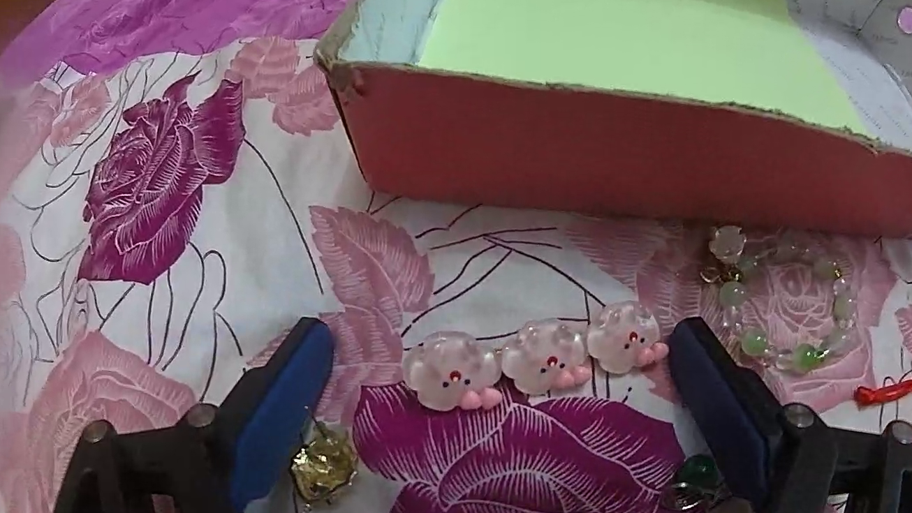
> Teleop here, how wide is the pink flower hair clip at (450, 372) so I can set the jaws in inches?
around 0.7 inches
> Next, the distance between the pink floral bedspread at (151, 205) and the pink flower hair clip at (450, 372). Answer in inches.
around 3.7 inches
> What depth does the camera see the pink floral bedspread at in inches?
around 3.6 inches
